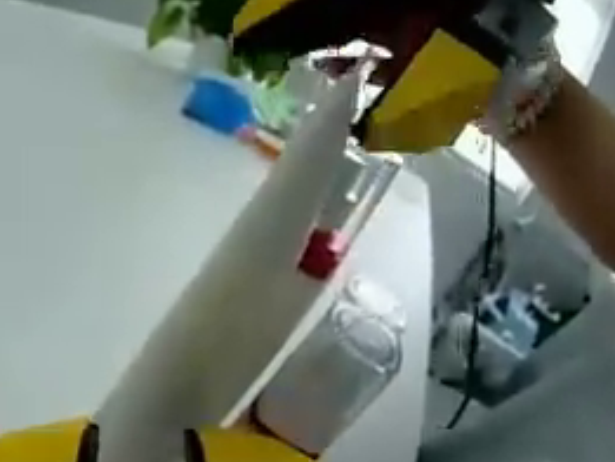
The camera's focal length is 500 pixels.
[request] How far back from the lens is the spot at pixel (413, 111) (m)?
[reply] 0.113
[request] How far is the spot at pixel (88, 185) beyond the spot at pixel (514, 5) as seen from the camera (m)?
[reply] 0.229
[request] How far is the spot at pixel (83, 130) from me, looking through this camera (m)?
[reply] 0.497
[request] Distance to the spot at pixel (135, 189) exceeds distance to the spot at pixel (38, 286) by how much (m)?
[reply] 0.186
